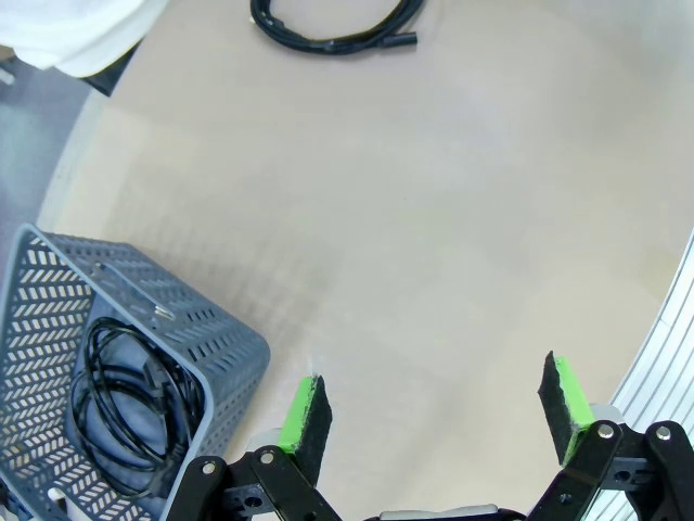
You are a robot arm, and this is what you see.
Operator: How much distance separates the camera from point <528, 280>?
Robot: 299 millimetres or so.
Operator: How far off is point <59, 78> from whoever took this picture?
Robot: 1532 millimetres from the camera.
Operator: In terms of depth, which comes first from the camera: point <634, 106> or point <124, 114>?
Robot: That would be point <634, 106>.
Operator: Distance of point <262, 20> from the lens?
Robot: That's 311 millimetres.
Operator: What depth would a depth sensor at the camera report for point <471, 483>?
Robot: Close to 311 millimetres.
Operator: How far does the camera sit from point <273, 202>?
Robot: About 331 millimetres.
